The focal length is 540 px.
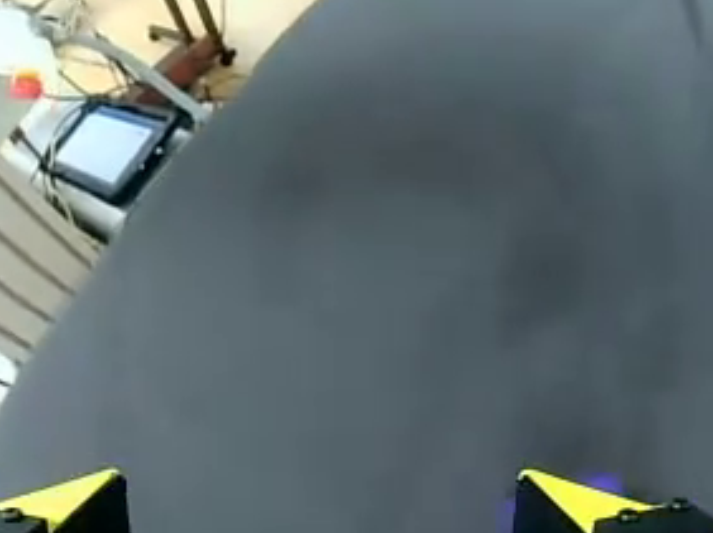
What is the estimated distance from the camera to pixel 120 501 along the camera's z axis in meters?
0.100

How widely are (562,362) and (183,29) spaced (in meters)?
1.542

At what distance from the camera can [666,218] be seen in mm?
199

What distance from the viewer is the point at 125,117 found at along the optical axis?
86.5 cm

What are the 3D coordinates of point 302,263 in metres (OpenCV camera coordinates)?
(-0.021, -0.001, 0.210)

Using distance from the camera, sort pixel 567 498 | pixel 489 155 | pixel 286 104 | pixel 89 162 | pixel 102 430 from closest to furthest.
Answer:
pixel 567 498, pixel 102 430, pixel 489 155, pixel 286 104, pixel 89 162

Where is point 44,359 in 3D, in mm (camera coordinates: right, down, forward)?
(-137, 40, 205)

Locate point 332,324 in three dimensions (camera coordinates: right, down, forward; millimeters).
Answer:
(-9, 21, 196)

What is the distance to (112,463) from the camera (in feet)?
0.589

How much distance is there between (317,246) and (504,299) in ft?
0.249

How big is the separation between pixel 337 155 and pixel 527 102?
0.093m

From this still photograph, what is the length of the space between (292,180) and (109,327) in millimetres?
101

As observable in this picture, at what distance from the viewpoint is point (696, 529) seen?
6.1 centimetres

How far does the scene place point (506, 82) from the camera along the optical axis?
0.800 ft

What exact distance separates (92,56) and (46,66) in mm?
1532

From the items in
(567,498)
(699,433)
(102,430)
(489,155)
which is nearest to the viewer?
(567,498)

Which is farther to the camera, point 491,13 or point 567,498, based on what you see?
point 491,13

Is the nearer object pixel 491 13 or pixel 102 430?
pixel 102 430

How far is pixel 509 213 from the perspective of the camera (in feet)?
0.686

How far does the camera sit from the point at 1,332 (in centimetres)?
47.4

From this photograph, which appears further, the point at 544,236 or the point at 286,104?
the point at 286,104

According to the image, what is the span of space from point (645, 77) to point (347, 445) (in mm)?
231

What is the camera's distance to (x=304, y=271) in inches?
8.21
